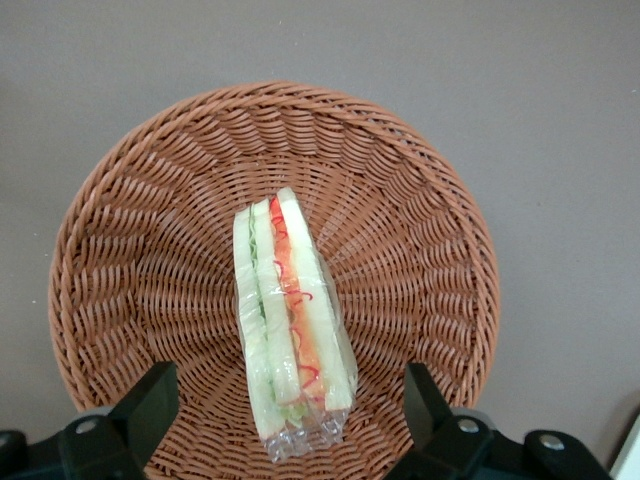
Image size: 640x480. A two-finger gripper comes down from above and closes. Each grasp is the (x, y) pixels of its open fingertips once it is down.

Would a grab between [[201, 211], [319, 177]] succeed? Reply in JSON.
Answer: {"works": false, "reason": "slips"}

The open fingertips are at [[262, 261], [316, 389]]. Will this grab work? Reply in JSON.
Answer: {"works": false, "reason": "finger_hits_object"}

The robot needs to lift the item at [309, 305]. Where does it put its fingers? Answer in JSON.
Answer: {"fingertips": [[220, 342], [359, 311]]}

